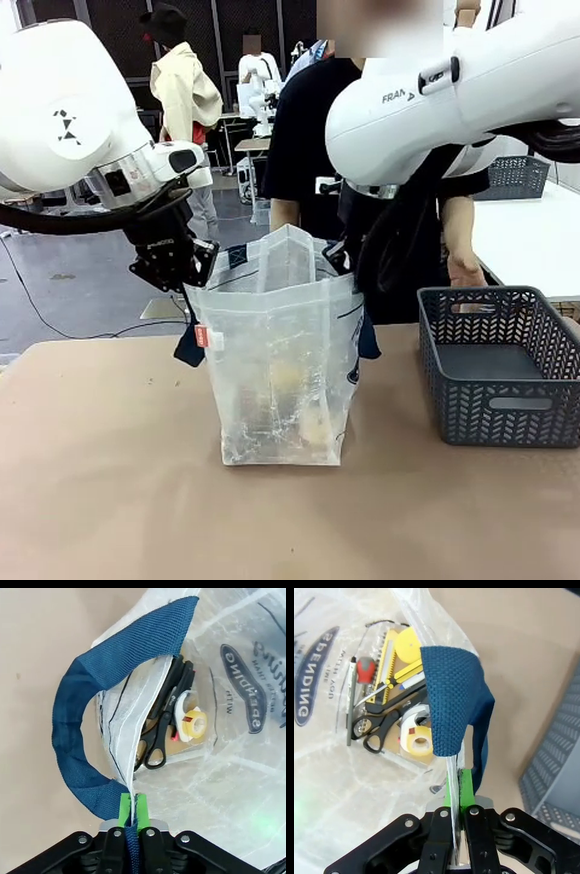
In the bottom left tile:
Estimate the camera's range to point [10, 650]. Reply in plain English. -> The depth is 33.2 cm.
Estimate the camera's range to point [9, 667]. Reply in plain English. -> The depth is 33.5 cm.
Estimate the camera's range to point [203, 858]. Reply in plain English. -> The depth is 8.2 cm.
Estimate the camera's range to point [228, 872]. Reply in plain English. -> The depth is 7.2 cm.
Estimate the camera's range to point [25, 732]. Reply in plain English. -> The depth is 35.3 cm.
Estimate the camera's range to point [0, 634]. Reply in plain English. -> The depth is 32.2 cm.
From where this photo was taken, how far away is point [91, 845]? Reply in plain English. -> Close to 9.1 cm.
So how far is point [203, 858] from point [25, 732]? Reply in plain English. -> Straight line: 35.7 cm.
